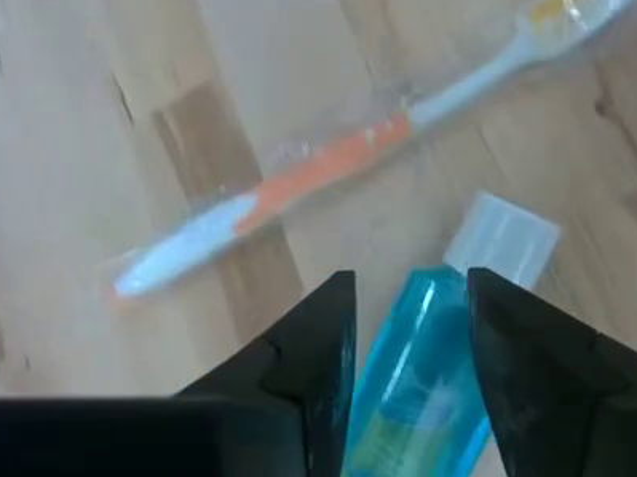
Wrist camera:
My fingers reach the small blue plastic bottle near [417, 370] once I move 2 mm right, 29 mm down and 11 mm forward.
